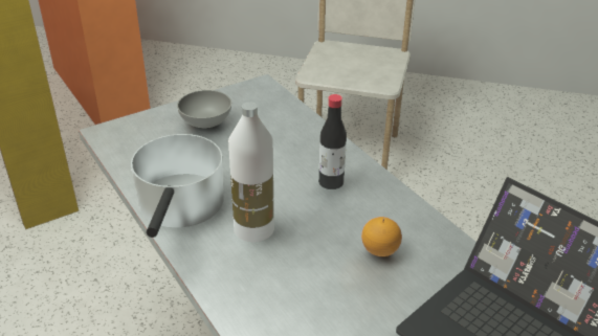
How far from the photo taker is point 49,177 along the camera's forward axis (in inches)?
105.60

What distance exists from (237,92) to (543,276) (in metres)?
1.019

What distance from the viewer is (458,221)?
2824 mm

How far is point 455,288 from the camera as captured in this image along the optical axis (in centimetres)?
132.9

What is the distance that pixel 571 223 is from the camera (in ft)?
4.080

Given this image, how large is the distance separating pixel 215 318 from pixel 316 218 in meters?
0.353

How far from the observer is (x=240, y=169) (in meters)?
1.337

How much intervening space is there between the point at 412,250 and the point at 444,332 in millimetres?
229

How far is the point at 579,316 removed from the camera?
1234mm

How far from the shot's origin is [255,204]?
54.54 inches

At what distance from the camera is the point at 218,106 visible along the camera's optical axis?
1.855 m

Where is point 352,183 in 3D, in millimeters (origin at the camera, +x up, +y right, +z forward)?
(-37, 126, 1614)

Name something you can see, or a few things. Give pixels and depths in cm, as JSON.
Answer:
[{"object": "bowl", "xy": [204, 108], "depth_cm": 186.0}, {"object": "pot", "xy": [176, 170], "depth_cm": 162.1}, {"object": "laptop", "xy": [545, 310], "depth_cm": 127.2}, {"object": "bottle", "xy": [251, 177], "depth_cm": 134.4}]

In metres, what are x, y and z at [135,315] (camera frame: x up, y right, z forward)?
(-0.523, -0.579, 2.392)
